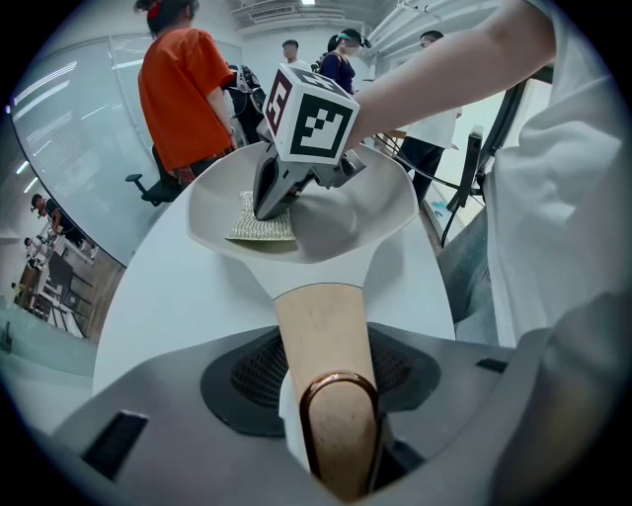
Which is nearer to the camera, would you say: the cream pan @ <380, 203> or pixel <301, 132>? Pixel <301, 132>
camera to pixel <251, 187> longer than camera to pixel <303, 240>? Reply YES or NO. YES
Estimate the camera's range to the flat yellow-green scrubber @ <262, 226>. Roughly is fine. 8 inches
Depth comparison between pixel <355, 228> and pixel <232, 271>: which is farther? Pixel <355, 228>
